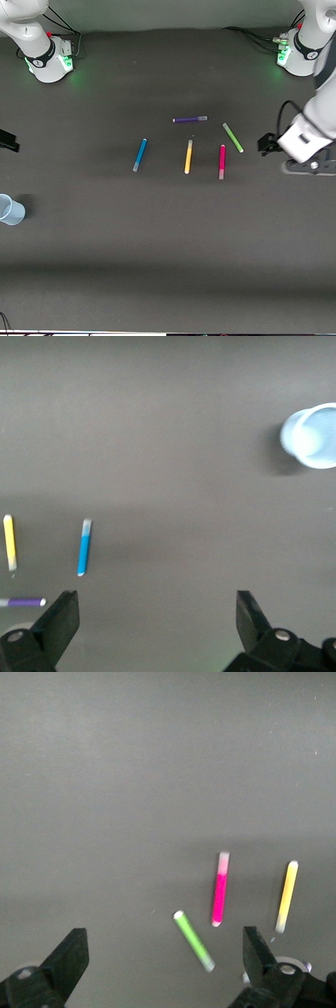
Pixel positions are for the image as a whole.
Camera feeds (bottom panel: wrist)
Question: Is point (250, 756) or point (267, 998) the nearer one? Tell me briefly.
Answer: Of the two, point (250, 756) and point (267, 998), the one nearest the camera is point (267, 998).

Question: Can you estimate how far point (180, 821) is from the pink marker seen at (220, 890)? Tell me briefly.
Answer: A string stretched from the pink marker seen at (220, 890) to point (180, 821) would measure 14.0 cm.

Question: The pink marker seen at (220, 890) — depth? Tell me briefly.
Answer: The z-distance from the camera to the pink marker seen at (220, 890) is 46.8 cm.

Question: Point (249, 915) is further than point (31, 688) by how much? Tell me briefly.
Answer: How much farther point (249, 915) is than point (31, 688) from the camera: 9.6 cm.

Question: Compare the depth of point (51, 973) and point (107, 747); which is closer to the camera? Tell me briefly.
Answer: Comparing point (51, 973) with point (107, 747), the nearer to the camera is point (51, 973).

